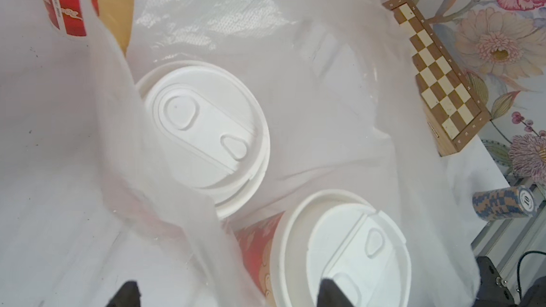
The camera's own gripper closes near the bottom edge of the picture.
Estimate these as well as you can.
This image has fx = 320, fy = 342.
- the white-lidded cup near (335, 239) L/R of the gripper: right
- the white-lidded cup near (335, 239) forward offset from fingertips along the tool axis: 7.5 centimetres
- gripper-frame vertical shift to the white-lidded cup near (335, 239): down 5.6 centimetres
